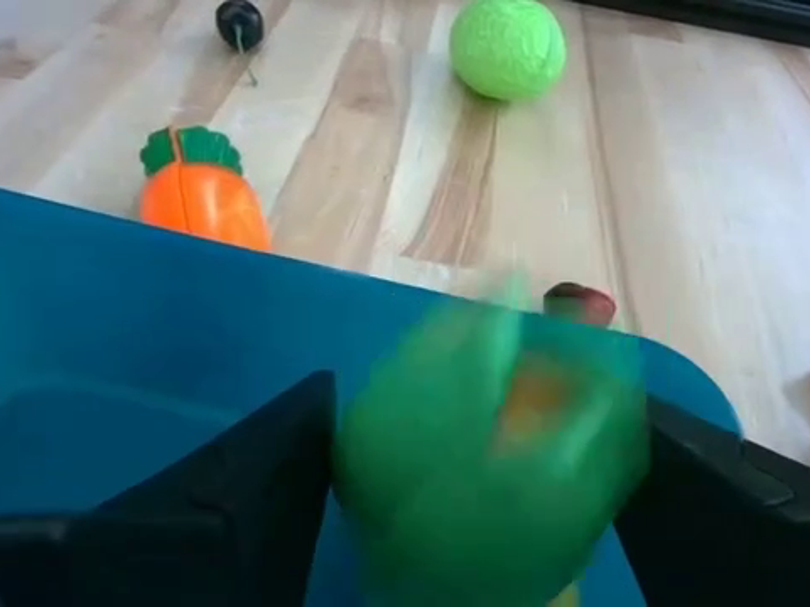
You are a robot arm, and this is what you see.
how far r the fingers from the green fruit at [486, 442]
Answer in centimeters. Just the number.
4

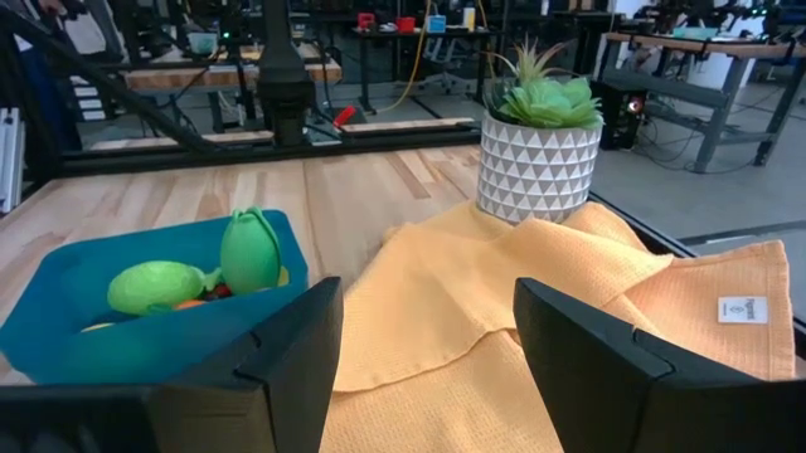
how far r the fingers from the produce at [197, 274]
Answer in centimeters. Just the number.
29

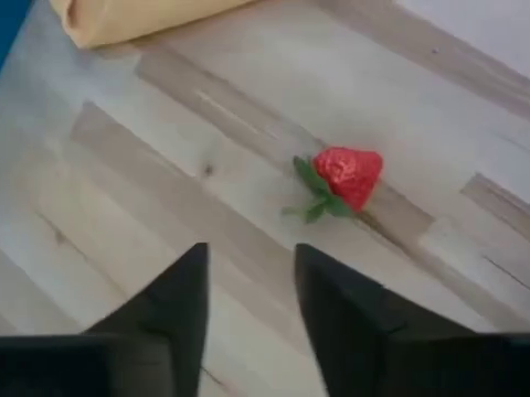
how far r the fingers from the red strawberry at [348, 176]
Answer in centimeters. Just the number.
7

